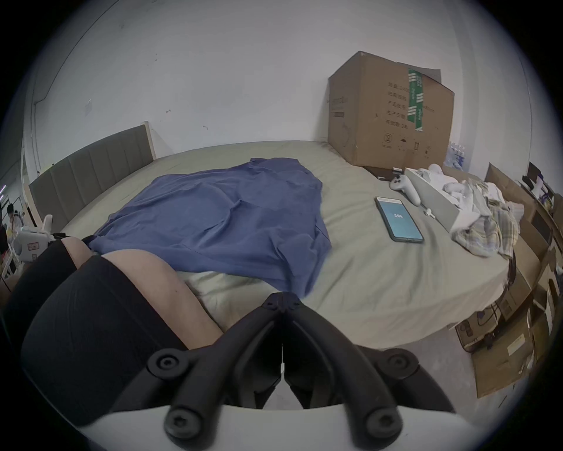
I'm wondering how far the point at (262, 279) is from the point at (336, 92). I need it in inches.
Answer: 41.2 in
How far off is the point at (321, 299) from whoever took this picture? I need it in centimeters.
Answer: 19.3 cm
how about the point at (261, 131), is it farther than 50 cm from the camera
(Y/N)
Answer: Y
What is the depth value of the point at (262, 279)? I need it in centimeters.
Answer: 21.7 cm
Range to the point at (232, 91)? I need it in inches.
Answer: 35.1 in
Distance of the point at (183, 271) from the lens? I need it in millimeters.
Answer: 229 mm
